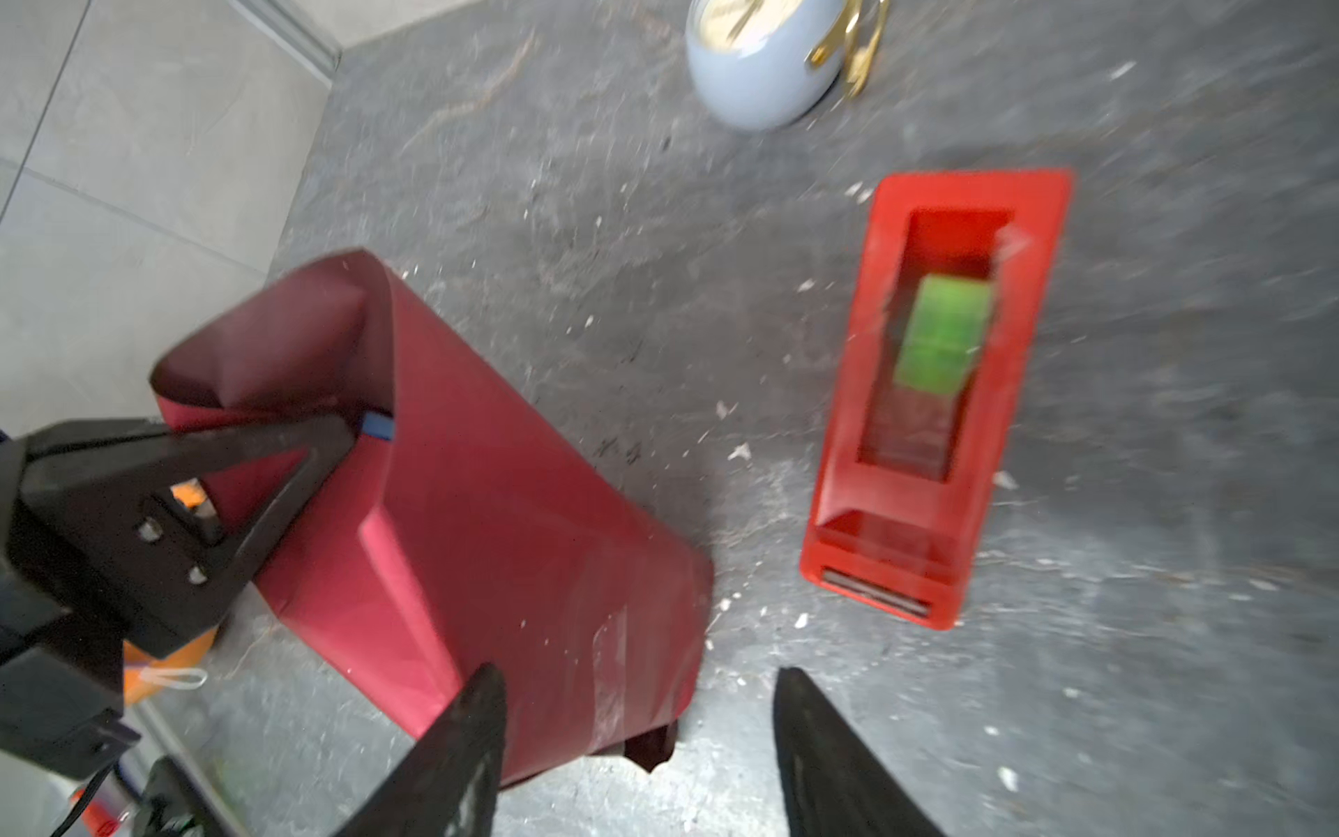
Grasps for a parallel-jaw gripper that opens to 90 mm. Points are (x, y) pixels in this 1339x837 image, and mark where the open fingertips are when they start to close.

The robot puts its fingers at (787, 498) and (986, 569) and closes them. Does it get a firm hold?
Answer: No

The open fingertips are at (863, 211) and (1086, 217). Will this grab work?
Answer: No

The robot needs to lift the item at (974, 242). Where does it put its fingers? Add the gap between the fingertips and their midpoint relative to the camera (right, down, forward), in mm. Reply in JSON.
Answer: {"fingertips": [[816, 377], [1047, 420]], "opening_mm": 75, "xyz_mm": [104, -8, 174]}

